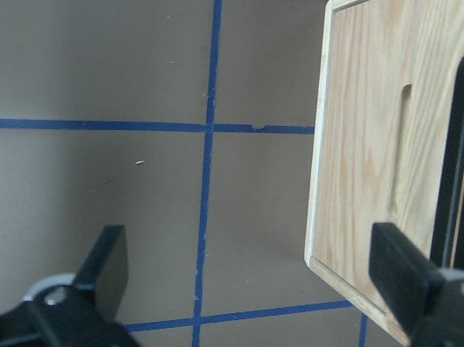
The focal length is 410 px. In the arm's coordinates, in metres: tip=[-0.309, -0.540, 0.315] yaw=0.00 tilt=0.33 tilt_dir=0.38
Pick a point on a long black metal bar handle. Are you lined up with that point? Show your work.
Long black metal bar handle: pixel (460, 230)
Spot straight below the gripper: (151, 149)
Error right in the image ≈ 0.172 m
Error up in the image ≈ -0.034 m
Image right, in the arm's axes = (cos(yaw), sin(yaw)) = (cos(0.00), sin(0.00)) = (1.000, 0.000)
Image up, in the arm's axes = (-sin(yaw), cos(yaw)) = (0.000, 1.000)
Move = error right × image right + error up × image up = 0.172 × (1.000, 0.000) + (-0.034) × (0.000, 1.000) = (0.172, -0.034) m
Goal = tip + move = (-0.309, -0.540) + (0.172, -0.034) = (-0.137, -0.574) m
Distance to move = √(0.172² + (-0.034)²) = 0.175 m
Lined up (within 0.02 m)? 0.175 ≥ 0.02, so no
